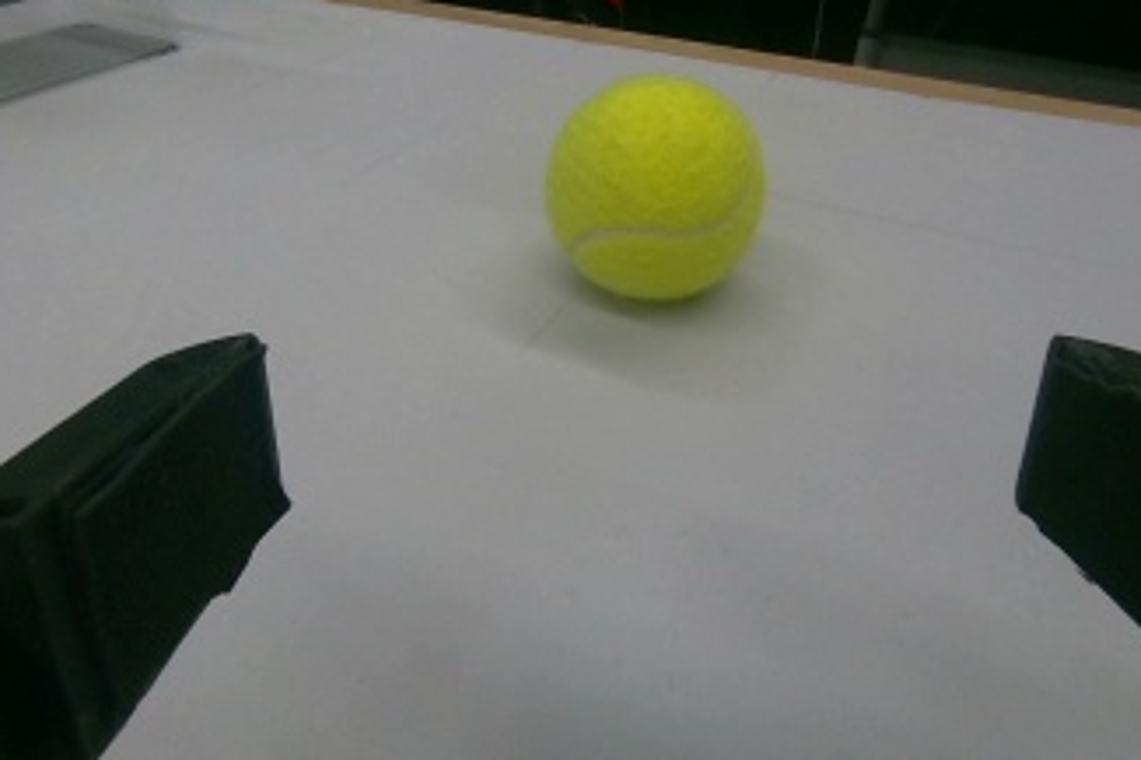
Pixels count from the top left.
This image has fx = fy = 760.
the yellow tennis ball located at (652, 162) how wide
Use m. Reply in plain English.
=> 0.062 metres
